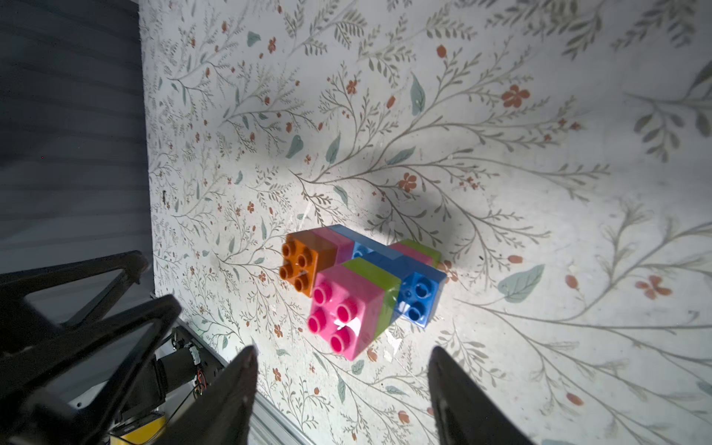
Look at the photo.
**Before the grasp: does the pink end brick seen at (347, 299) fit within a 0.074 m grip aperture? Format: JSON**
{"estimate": true}

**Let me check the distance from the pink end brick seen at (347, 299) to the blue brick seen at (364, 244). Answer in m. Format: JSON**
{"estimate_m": 0.065}

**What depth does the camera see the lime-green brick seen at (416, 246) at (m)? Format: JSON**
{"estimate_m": 0.204}

